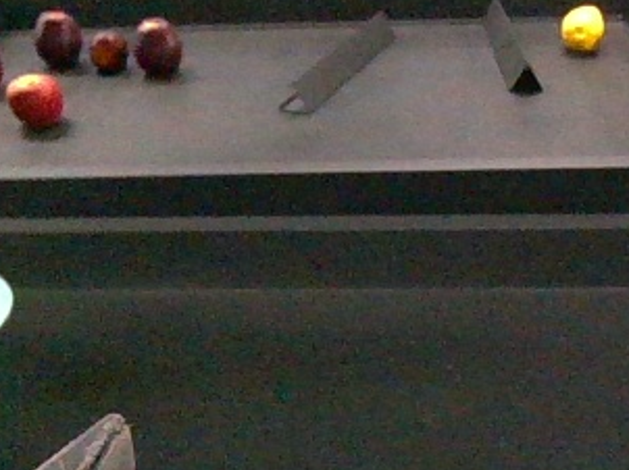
the point at column 480, row 30 camera distance:
1472 mm.
the point at column 51, row 32 camera depth:
1404 mm.
the point at column 546, row 396 or the point at column 523, row 111 farther away:
The point at column 523, row 111.
the point at column 480, row 30 → the point at column 523, row 111 length:
380 mm.
distance from camera to the point at column 569, row 448:
622 mm.
the point at column 546, row 396 ↔ the point at column 569, row 448 distance:
63 mm.
